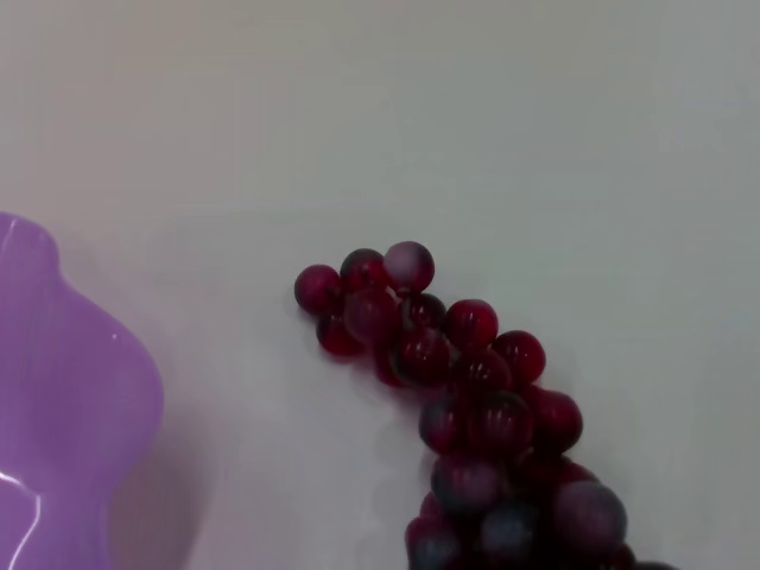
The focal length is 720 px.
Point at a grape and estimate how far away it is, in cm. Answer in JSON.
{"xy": [410, 267], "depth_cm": 27.8}
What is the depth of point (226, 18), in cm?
39.0
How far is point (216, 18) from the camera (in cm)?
39.0
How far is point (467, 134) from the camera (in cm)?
34.8
